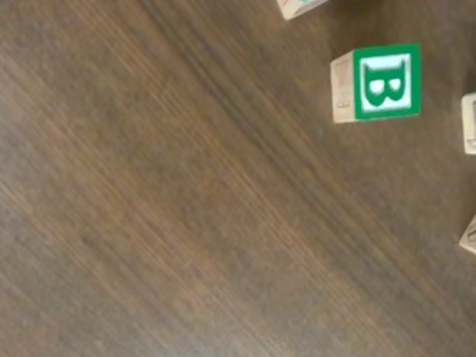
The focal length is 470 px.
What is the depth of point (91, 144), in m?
0.230
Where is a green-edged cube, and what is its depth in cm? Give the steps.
Pixel: (376, 75)
Edge pixels: (332, 87), (421, 79)
Size in the image = √((421 − 332)² + (87 − 79)²) = 89 px
Real size ≈ 3.9 cm
Depth = focal length × real size ÷ size in the image = 470 × 3.9 ÷ 89 = 20.6 cm
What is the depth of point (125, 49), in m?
0.221
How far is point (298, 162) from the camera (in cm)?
23.8
